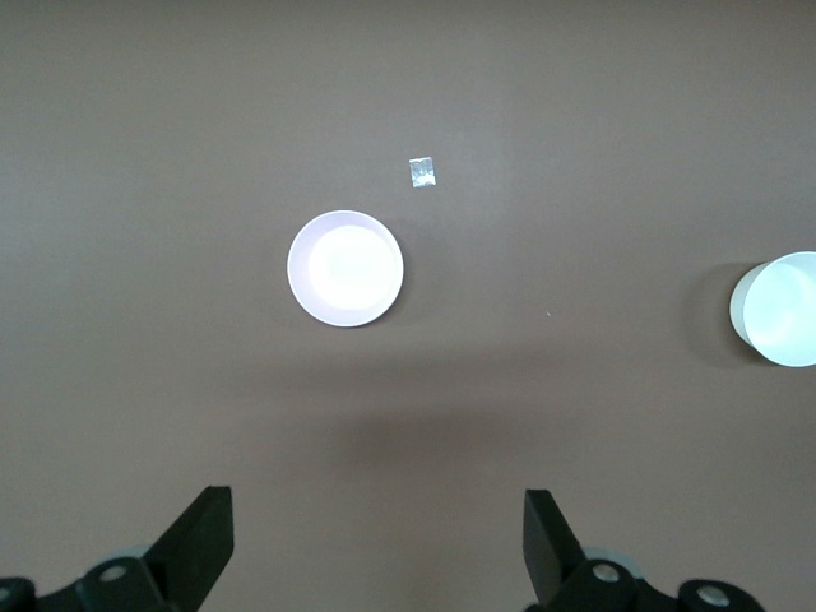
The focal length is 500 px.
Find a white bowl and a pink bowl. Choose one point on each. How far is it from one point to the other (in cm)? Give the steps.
White bowl: pixel (779, 309), depth ≈ 54.1 cm
Pink bowl: pixel (346, 269), depth ≈ 54.9 cm
Gap in the image plane ≈ 48.2 cm
Depth gap = 54.9 − 54.1 = 0.8 cm
Distance = √(gap in the image plane² + depth gap²) = √(48.2² + 0.8²) = 48.2 cm
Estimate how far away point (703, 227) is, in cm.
53.5
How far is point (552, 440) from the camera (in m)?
0.572
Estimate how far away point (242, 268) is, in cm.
55.4
